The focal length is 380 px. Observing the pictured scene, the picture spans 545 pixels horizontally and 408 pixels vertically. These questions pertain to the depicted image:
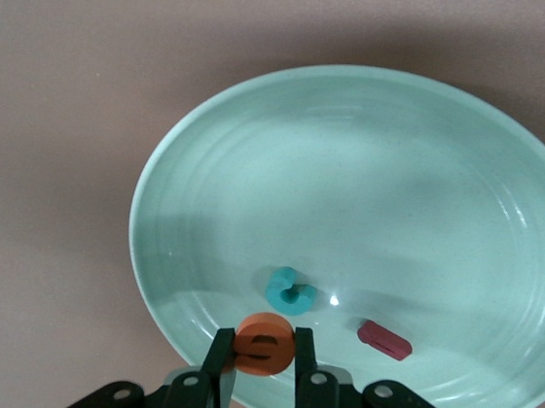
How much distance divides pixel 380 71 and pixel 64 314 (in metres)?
0.261

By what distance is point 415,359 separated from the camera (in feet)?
0.634

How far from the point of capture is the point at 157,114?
174 mm

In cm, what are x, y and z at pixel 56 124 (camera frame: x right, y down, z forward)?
(-10.8, -4.0, 19.2)

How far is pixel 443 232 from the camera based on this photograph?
158 millimetres

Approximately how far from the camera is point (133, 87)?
0.171 m

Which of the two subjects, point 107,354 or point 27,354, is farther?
point 27,354

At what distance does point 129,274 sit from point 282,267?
9.9cm

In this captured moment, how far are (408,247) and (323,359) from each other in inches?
3.48

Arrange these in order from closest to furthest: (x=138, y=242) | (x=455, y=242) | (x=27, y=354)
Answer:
1. (x=455, y=242)
2. (x=138, y=242)
3. (x=27, y=354)

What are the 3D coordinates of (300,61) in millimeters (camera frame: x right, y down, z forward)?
(11, -55, 147)

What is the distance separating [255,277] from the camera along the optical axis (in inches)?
7.83

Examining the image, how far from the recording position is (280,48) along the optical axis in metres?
0.146

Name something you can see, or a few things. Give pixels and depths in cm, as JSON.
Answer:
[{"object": "green plate", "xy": [167, 194], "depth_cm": 17.4}]

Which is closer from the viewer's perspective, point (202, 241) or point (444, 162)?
point (444, 162)

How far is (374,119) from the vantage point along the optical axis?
143mm

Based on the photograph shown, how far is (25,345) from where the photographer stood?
300mm

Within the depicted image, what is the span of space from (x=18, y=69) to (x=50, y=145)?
0.123ft
